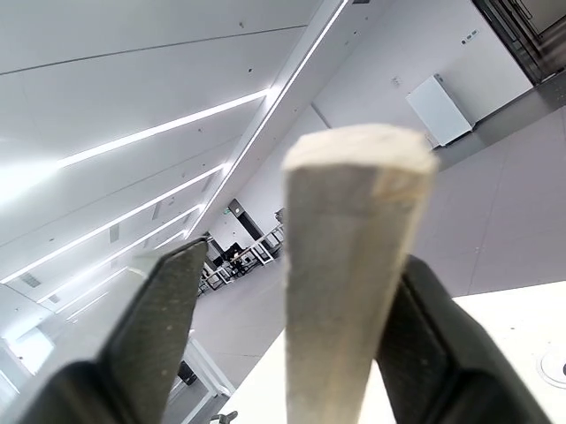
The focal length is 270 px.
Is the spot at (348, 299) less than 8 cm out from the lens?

Yes.

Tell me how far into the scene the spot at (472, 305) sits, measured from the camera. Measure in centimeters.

Around 41.5 cm.

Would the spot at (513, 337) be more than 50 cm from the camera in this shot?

No.

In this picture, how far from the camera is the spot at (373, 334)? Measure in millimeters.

Around 71 mm.

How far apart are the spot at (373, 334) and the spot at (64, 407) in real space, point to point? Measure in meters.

Around 0.068 m.

